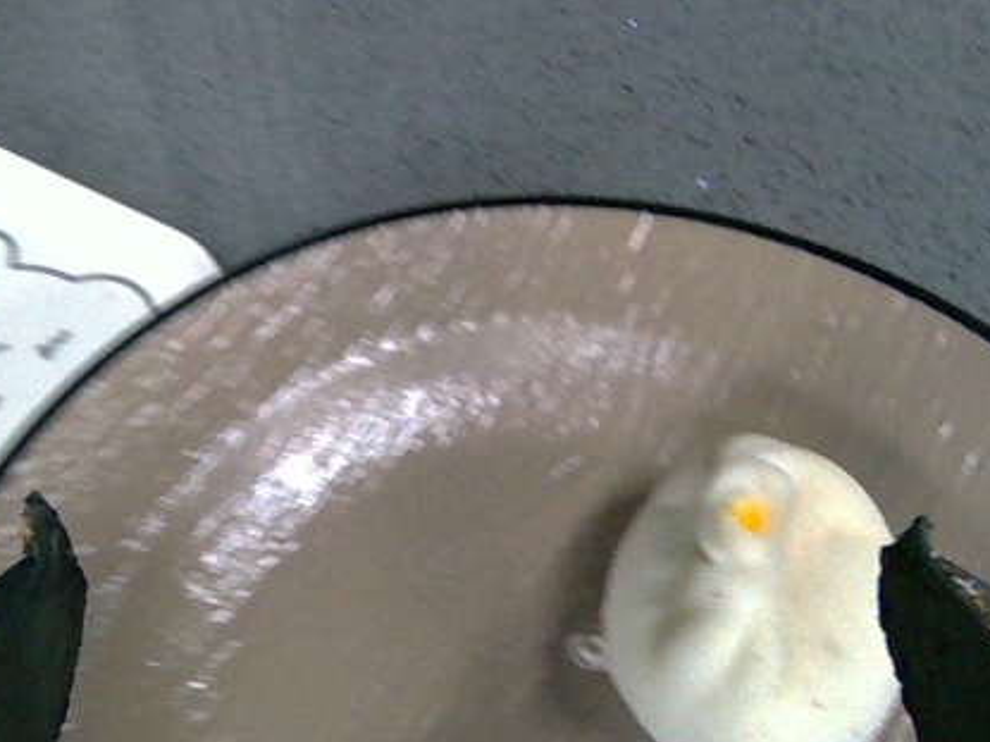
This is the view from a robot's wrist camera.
Prompt: How far forward, along the gripper's axis, is the plate near x=349, y=485 from the tips of the jaws?
Response: about 0.080 meters

Prompt: The plate near x=349, y=485, left or right of the fingertips, and how much?
Response: left by 0.017 meters

